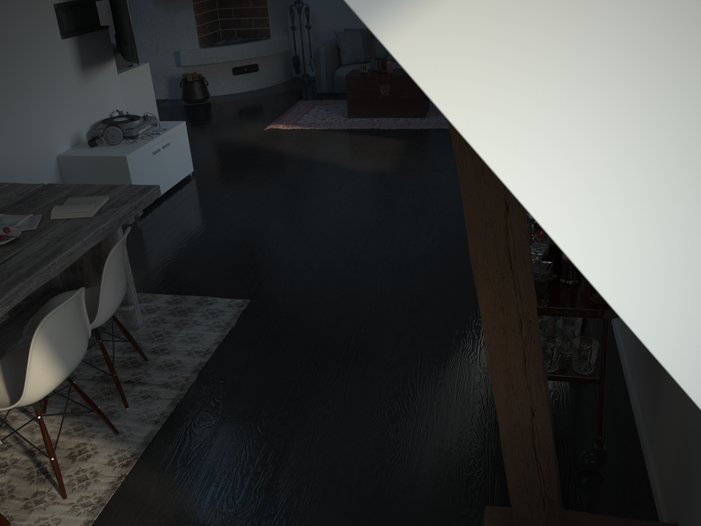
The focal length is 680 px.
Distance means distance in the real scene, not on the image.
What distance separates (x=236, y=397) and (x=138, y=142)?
3116 mm

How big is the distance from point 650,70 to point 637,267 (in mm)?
239

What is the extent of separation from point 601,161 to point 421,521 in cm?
198

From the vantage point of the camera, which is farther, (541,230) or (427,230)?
(427,230)

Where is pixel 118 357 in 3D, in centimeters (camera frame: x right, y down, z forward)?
(-122, 50, 358)

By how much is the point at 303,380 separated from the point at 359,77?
206 inches

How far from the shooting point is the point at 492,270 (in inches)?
69.5

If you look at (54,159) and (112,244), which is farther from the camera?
(54,159)

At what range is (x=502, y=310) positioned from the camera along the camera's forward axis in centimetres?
181

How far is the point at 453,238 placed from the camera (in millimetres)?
4716

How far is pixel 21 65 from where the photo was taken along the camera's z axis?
195 inches

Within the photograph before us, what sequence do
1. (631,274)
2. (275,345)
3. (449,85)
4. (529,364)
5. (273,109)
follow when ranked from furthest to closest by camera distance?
(273,109), (275,345), (529,364), (631,274), (449,85)

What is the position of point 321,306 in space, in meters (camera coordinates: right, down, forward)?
(-0.17, 0.25, 3.96)

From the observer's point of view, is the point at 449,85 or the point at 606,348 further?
the point at 606,348

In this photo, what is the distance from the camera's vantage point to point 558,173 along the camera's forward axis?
81cm

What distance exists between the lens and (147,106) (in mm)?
6720

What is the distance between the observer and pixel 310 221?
5157 millimetres

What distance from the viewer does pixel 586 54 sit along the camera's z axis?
2.44ft

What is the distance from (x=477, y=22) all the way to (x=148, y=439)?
264 cm

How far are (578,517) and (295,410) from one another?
4.38ft

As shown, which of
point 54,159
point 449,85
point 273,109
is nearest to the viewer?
point 449,85

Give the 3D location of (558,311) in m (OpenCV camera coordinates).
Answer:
(0.72, 0.17, 2.35)

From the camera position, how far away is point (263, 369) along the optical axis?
3.41 metres
